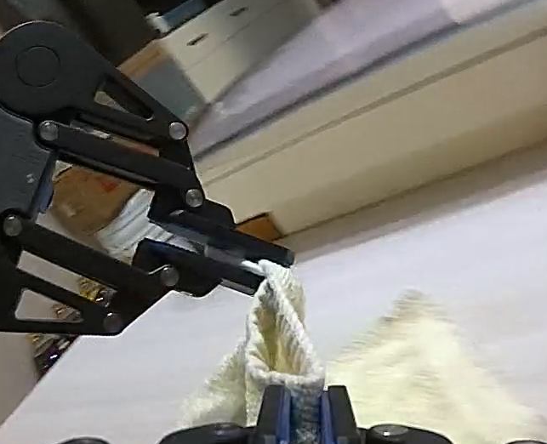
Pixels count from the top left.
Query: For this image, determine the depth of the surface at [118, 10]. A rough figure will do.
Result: Roughly 2.55 m from the viewpoint.
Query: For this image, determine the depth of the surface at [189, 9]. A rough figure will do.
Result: Roughly 3.04 m from the viewpoint.
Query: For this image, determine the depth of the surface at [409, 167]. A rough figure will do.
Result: Roughly 0.35 m from the viewpoint.
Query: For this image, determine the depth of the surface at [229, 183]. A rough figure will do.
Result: Roughly 0.40 m from the viewpoint.
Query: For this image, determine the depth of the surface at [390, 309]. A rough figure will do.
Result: Roughly 0.32 m from the viewpoint.
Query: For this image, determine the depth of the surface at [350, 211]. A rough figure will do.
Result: Roughly 0.39 m from the viewpoint.
